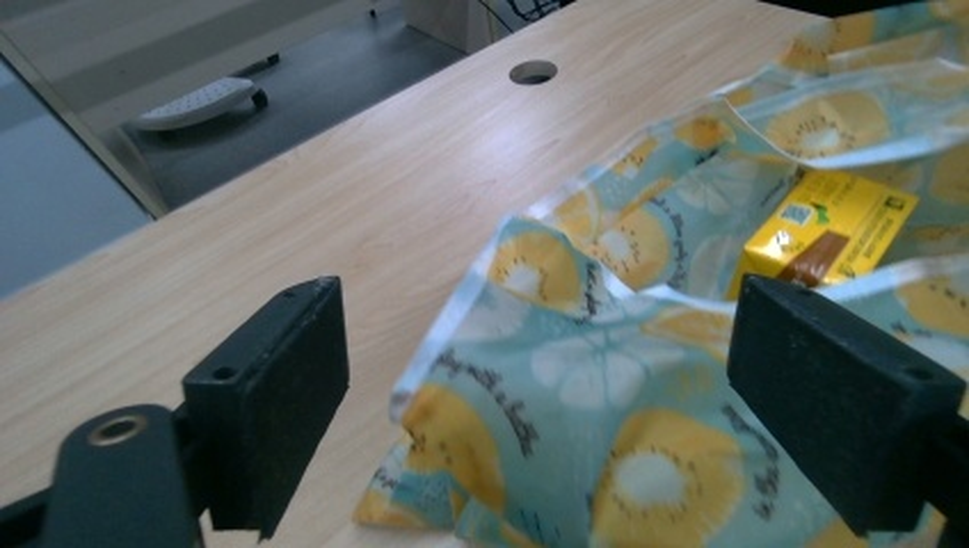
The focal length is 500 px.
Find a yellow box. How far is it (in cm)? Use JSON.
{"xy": [828, 224], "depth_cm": 18.9}
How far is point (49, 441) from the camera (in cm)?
31.1
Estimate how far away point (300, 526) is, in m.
0.255
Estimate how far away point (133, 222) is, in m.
1.264
